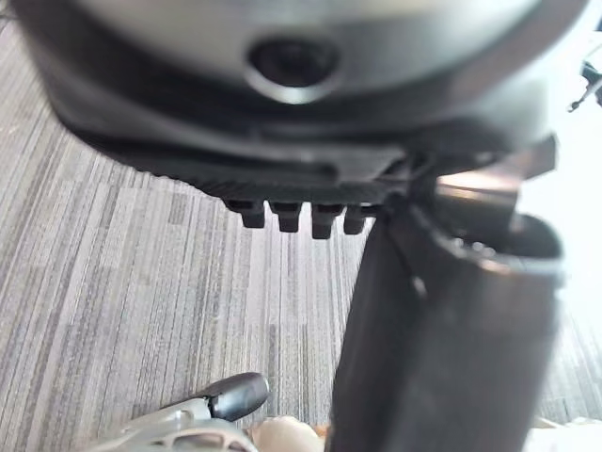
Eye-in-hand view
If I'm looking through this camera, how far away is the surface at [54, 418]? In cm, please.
44.5
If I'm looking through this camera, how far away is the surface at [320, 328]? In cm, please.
63.8
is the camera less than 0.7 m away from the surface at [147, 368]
Yep
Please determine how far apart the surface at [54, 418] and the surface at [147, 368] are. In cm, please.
14.8
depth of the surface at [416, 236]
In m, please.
0.051
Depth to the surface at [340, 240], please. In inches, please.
28.6
